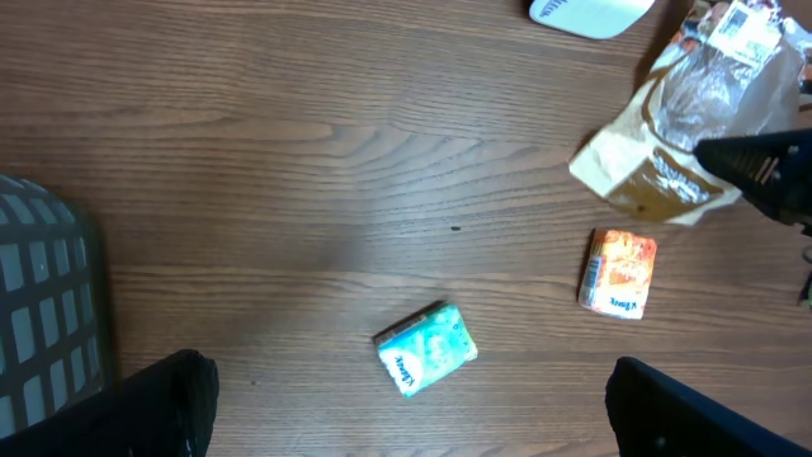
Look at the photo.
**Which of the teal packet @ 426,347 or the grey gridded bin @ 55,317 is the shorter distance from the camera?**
the grey gridded bin

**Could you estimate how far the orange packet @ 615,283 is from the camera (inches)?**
14.5 inches

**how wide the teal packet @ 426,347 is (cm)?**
7.2 centimeters

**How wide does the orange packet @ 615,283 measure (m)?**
0.055 meters

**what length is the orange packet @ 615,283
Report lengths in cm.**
7.7 centimeters

